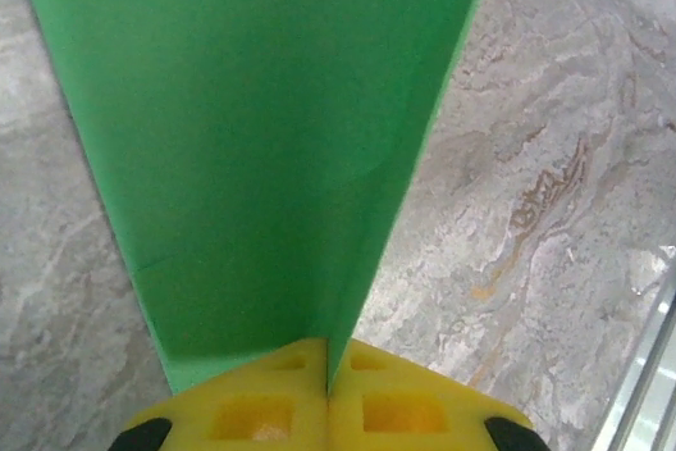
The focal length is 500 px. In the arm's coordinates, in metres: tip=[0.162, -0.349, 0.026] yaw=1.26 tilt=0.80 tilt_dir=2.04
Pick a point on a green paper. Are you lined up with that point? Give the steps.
Green paper: at (252, 30)
Going straight down, the gripper lands at: (289, 354)
Error right in the image: about -0.012 m
Error up in the image: about 0.063 m
Image right, in the arm's axes = (cos(yaw), sin(yaw)) = (cos(1.26), sin(1.26)) = (0.306, 0.952)
Image up, in the arm's axes = (-sin(yaw), cos(yaw)) = (-0.952, 0.306)
Move = error right * image right + error up * image up = -0.012 * (0.306, 0.952) + 0.063 * (-0.952, 0.306) = (-0.064, 0.008) m
Target = tip + move = (0.162, -0.349) + (-0.064, 0.008) = (0.098, -0.341) m
Distance to move = sqrt((-0.064)^2 + 0.008^2) = 0.064 m
Lined up (within 0.02 m)? 0.064 >= 0.02, so no
